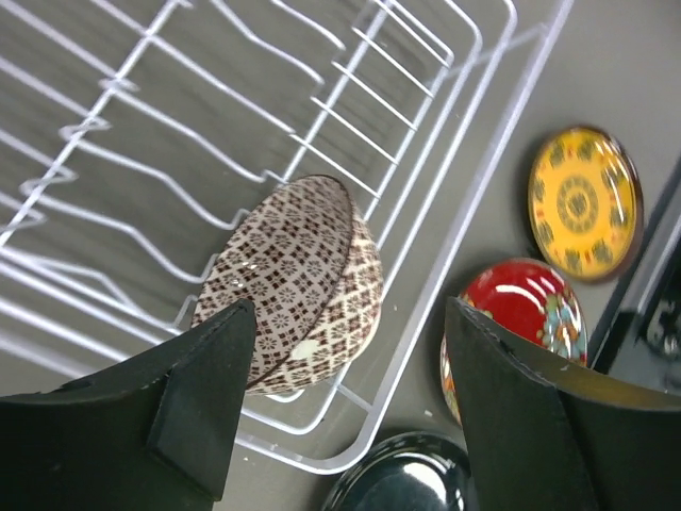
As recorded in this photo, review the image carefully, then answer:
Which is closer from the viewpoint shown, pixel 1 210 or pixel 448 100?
pixel 1 210

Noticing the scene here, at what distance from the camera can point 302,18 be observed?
0.970 feet

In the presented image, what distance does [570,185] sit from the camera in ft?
1.287

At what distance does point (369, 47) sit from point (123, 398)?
1.030ft

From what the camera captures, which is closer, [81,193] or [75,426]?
[75,426]

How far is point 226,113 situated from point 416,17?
0.179m

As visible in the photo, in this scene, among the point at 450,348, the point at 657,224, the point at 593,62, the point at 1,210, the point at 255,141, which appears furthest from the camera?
the point at 657,224

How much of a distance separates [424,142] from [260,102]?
0.434 ft

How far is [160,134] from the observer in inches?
10.14

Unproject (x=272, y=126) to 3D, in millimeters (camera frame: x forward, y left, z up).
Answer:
(286, 50, 90)

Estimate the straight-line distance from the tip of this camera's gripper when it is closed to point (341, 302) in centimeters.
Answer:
1.3

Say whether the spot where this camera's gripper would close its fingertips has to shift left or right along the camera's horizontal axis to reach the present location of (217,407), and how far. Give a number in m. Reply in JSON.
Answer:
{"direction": "left", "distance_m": 0.035}

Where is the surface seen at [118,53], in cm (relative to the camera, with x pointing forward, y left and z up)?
(24.8, 13.7, 12.2)

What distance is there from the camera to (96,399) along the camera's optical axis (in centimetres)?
6.1

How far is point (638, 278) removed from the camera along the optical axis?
0.435 metres

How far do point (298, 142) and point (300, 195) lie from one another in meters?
0.078

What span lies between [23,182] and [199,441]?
0.697 ft

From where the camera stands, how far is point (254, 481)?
0.905 ft

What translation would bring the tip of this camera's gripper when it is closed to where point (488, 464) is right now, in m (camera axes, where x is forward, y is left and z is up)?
(-0.047, -0.034, -0.032)

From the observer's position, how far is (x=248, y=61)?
28.0cm

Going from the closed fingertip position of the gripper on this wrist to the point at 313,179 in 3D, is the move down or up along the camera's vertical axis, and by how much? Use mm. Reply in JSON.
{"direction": "up", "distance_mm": 59}

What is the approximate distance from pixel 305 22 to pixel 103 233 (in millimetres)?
199

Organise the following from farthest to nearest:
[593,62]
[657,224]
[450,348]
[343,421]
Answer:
[657,224] > [593,62] > [343,421] > [450,348]

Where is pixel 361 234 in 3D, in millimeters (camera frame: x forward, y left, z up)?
(175, -6, 9)

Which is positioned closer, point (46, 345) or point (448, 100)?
point (46, 345)

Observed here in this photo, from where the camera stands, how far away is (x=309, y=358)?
0.162m

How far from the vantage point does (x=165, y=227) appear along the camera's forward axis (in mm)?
257
